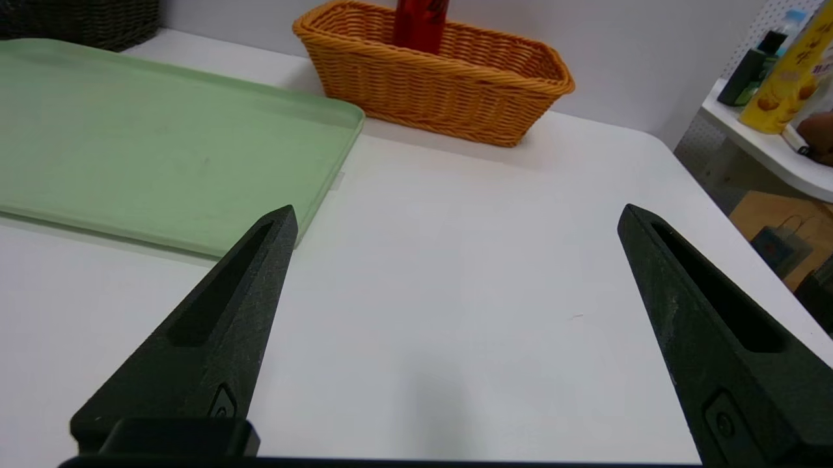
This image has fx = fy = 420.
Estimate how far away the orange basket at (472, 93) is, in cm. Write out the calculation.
True span ≈ 25.2 cm
Opposite edges: (305, 45), (554, 101)
Span in pixels = √((554 − 305)² + (101 − 45)²) = 255 px
Depth = focal length × true span ÷ span in pixels = 420 × 25.2 ÷ 255 = 41.5 cm
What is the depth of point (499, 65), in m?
0.553
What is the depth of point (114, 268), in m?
0.247
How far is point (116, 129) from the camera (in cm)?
36.5
